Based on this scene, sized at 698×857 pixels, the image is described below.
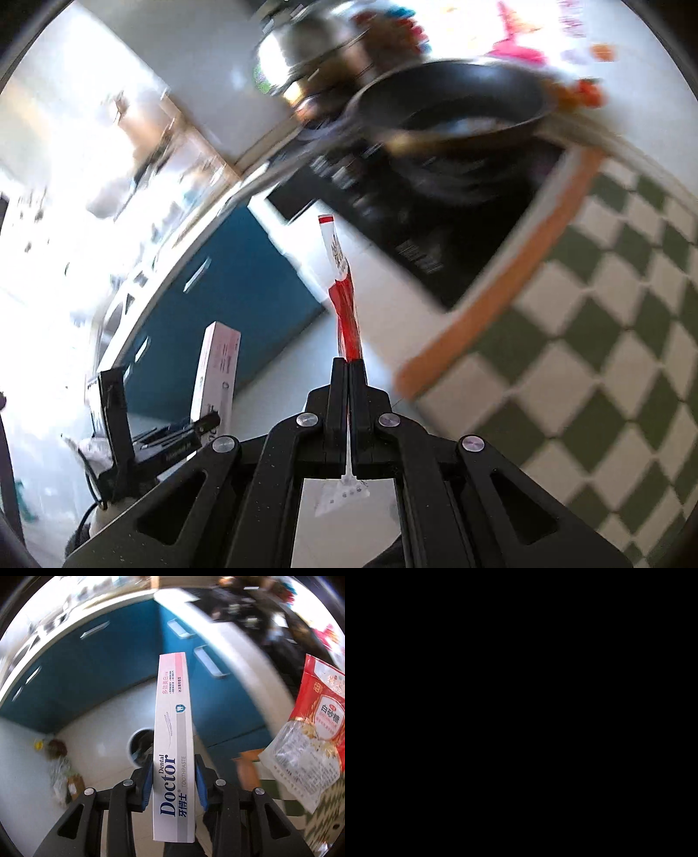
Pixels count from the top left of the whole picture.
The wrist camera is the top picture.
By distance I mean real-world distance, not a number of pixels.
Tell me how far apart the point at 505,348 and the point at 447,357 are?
0.213 feet

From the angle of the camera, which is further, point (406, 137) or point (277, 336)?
point (277, 336)

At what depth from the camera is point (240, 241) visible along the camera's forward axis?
2.637 ft

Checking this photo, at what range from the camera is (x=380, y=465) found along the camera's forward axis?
0.067m

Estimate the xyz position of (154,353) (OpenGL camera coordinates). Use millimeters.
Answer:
(-743, -216, -833)

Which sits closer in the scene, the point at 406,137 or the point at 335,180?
the point at 406,137

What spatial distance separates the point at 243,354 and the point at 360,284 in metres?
0.948

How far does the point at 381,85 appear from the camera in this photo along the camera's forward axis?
339 millimetres

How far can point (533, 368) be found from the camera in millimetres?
227

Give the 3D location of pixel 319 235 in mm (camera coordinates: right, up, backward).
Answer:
(-47, 102, -441)

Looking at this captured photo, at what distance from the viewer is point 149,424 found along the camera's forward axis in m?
1.015

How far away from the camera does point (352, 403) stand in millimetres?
91

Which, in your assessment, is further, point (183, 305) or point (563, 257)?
point (183, 305)

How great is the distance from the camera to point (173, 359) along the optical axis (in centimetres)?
91.4

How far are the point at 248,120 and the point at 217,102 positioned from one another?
12.2 cm

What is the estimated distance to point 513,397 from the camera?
0.226 meters

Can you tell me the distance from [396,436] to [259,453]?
0.136 feet
